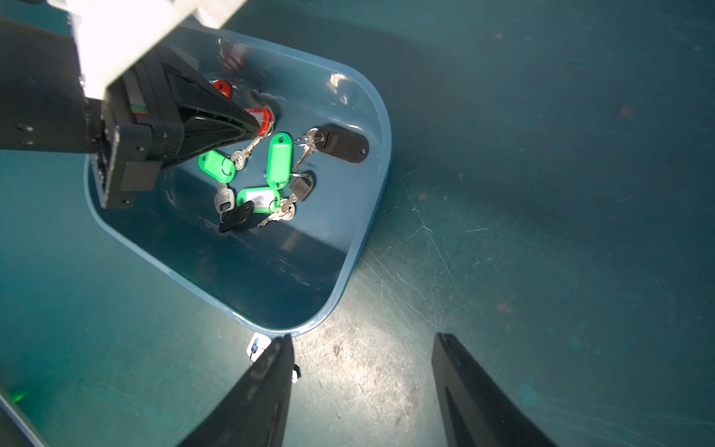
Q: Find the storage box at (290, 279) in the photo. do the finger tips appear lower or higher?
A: In the photo, the finger tips appear lower than the storage box at (290, 279).
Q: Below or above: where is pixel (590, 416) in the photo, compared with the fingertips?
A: Pixel (590, 416) appears below the fingertips in the photo.
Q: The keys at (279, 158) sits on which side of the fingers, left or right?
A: Left, judging by the image.
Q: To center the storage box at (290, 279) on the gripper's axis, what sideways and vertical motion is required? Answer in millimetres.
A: It's 63 mm left and 56 mm down.
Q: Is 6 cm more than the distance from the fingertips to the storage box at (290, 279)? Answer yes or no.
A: No.
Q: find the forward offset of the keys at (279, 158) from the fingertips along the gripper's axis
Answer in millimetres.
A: Around 161 mm to go.
